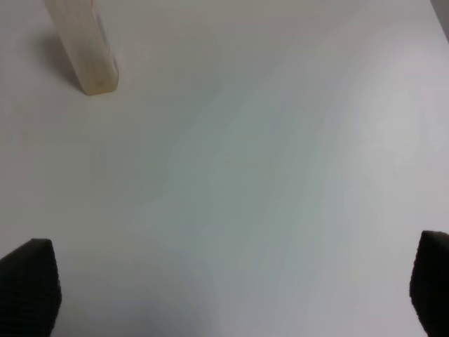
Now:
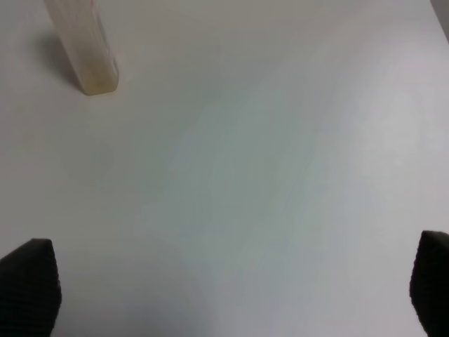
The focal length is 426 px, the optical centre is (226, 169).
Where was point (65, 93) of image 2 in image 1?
[65, 92]
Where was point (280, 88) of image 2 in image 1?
[280, 88]
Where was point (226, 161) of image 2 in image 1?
[226, 161]
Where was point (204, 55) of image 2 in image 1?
[204, 55]
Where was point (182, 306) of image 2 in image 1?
[181, 306]
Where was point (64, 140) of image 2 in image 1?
[64, 140]
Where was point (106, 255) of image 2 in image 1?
[106, 256]
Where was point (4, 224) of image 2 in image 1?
[4, 224]
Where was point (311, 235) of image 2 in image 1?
[310, 235]
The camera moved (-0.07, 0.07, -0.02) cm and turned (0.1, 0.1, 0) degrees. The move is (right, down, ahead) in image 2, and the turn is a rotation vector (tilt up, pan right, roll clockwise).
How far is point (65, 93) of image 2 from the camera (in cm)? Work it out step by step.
In image 1: (65, 92)
Lens distortion: small
With the camera's turn undone = (65, 92) rotated by (-0.1, -0.1, 0) degrees = (64, 93)
Disparity in x = 64 - 65 = -1 px, too small to triangulate
Depth: about 47.6 cm
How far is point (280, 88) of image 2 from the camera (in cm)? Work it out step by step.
In image 1: (280, 88)
Lens distortion: small
With the camera's turn undone = (280, 88) rotated by (-0.1, -0.1, 0) degrees = (279, 89)
Disparity in x = 279 - 280 = -1 px, too small to triangulate
Depth: about 49.2 cm
